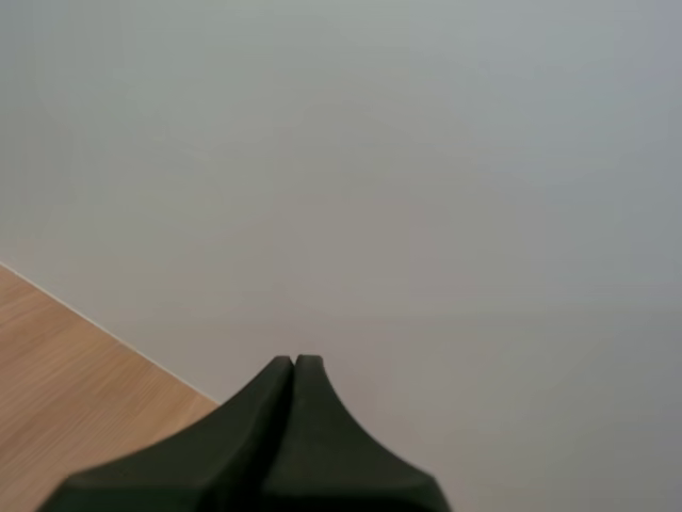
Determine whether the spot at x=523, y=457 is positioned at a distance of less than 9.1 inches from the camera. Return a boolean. false
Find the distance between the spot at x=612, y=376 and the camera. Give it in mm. about 310 millimeters
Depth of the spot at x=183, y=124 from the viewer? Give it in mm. about 349 millimeters
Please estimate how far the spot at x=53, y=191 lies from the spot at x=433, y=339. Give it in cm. about 44.6 centimeters
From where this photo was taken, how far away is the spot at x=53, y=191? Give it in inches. about 18.3 inches
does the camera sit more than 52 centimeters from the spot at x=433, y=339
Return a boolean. false
